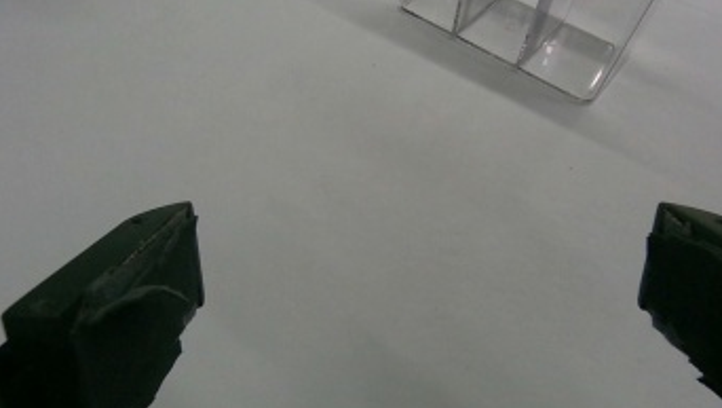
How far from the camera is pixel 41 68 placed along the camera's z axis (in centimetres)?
24.4

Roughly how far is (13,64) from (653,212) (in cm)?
32.6

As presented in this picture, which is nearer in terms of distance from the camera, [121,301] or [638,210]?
[121,301]

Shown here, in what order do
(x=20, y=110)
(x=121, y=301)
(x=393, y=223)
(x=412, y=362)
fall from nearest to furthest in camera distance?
(x=121, y=301), (x=412, y=362), (x=393, y=223), (x=20, y=110)

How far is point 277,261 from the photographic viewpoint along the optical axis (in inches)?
7.28

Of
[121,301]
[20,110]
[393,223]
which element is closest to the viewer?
[121,301]

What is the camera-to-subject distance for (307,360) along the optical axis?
0.164 metres

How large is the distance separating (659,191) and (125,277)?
0.221 m

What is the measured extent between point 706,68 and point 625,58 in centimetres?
5.5

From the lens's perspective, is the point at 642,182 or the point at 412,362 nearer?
the point at 412,362

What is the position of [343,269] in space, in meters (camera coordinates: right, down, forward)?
(-0.007, 0.026, 0.183)

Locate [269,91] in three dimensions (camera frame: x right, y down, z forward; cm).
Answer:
(-4.7, -5.8, 23.6)

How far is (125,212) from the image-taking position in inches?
7.73

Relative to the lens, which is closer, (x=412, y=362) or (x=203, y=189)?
(x=412, y=362)

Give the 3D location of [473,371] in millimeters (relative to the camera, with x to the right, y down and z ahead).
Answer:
(40, 59, 162)

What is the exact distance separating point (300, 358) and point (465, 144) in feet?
0.401

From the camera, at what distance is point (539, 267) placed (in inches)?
7.24

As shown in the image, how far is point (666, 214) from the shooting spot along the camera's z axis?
7.9 cm

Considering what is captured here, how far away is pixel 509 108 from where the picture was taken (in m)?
0.233

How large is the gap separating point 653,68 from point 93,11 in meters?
0.325

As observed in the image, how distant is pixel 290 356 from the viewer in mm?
165

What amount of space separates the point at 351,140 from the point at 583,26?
12.8cm

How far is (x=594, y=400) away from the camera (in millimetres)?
157
